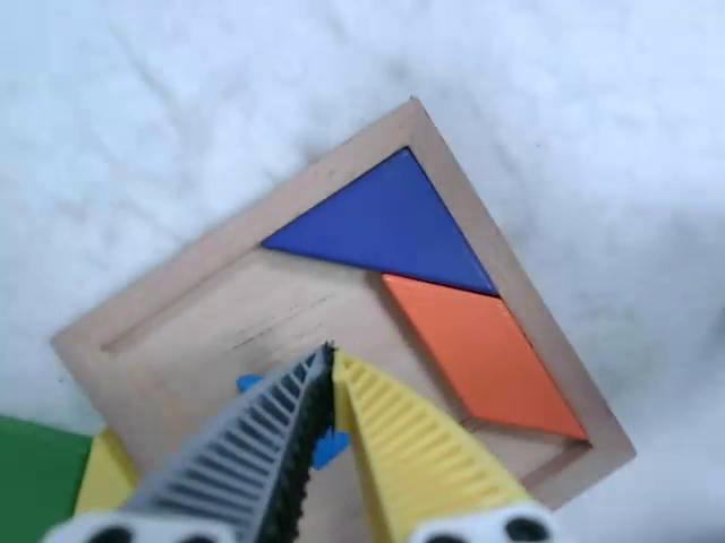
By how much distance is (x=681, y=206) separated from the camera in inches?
6.03

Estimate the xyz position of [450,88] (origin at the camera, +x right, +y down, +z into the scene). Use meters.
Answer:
(0.025, -0.052, 0.146)

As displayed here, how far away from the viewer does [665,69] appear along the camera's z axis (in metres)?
0.150

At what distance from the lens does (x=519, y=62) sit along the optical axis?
0.147 m

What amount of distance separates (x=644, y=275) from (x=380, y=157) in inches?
3.43

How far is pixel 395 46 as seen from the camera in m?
0.145

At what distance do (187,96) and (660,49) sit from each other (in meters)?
0.137

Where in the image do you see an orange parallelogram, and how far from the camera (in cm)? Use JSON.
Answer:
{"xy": [483, 358], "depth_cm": 14.3}

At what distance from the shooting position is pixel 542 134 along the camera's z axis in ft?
0.488

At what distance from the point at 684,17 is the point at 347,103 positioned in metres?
0.102

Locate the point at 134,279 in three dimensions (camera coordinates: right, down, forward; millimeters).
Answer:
(-65, 2, 146)

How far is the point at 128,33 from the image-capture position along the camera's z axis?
0.463 ft

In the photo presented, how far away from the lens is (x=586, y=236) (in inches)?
5.98

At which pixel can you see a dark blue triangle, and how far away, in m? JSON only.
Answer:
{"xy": [378, 221], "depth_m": 0.139}

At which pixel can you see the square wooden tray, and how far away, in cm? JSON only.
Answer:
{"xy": [204, 329], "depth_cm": 14.6}

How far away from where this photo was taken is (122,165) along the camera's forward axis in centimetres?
14.4

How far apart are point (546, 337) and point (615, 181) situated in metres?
0.051
